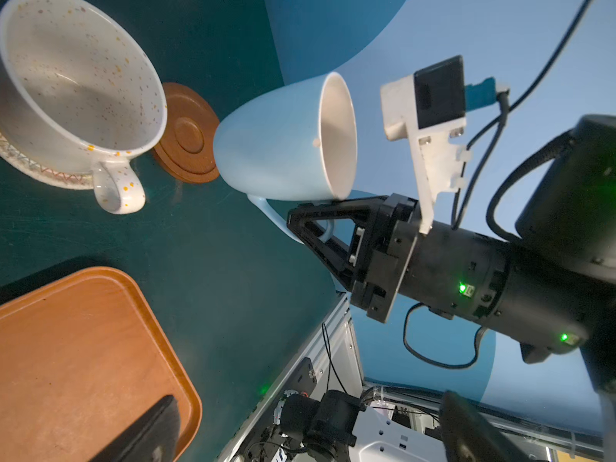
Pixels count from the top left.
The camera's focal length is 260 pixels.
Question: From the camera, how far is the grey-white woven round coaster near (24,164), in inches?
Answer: Roughly 8.4 in.

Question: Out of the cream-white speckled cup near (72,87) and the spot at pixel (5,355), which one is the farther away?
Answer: The cream-white speckled cup near (72,87).

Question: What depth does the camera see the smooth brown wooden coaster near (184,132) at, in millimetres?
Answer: Roughly 328 mm.

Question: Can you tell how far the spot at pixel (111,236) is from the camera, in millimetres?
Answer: Roughly 259 mm.

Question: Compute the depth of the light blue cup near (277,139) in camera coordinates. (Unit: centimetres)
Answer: Roughly 18.9 cm.

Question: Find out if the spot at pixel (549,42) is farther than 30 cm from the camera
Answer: Yes.

